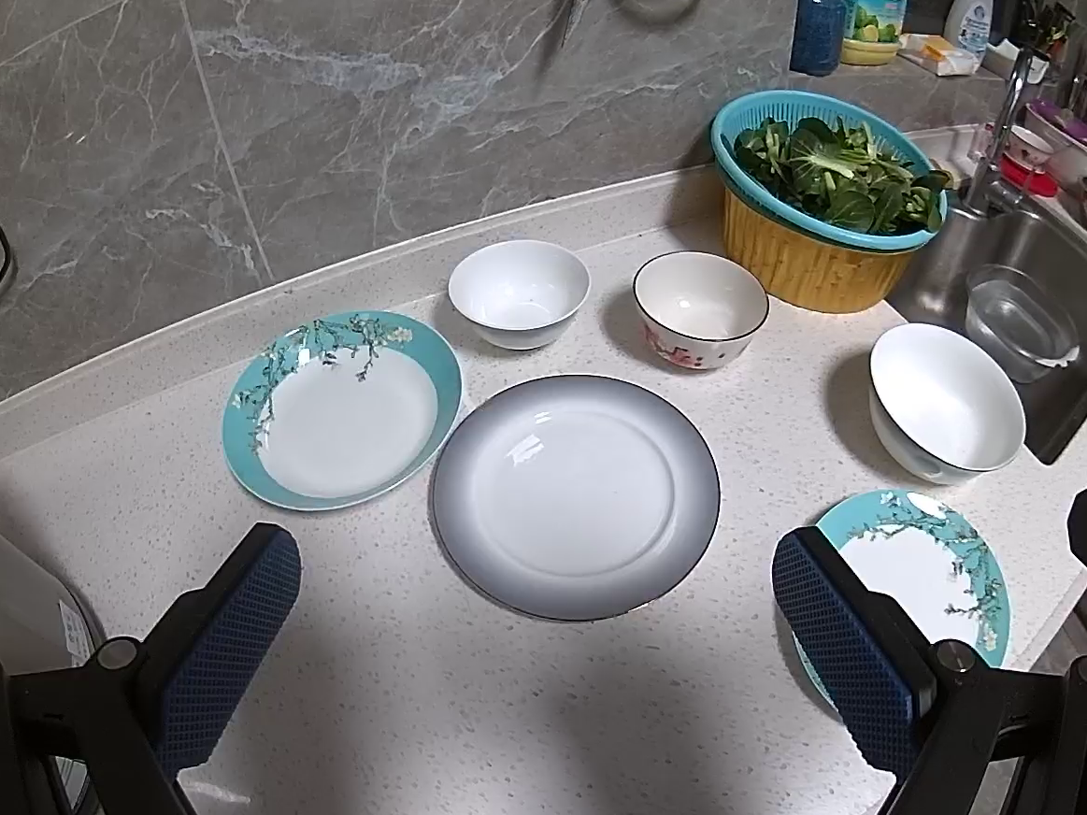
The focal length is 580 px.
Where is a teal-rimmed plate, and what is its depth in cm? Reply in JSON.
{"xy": [347, 403], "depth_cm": 50.6}
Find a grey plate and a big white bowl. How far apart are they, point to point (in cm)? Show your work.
Grey plate: pixel (576, 492), depth ≈ 43.8 cm
Big white bowl: pixel (944, 407), depth ≈ 47.3 cm
Difference in the image plane ≈ 38.1 cm
Depth difference = 47.3 − 43.8 = 3.5 cm
Distance = √(difference in the image plane² + depth difference²) = √(38.1² + 3.5²) = 38.3 cm
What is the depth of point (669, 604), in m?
0.377
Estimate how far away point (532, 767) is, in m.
0.300
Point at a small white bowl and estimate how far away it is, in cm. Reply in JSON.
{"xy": [705, 306], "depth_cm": 55.7}
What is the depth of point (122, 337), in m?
0.476
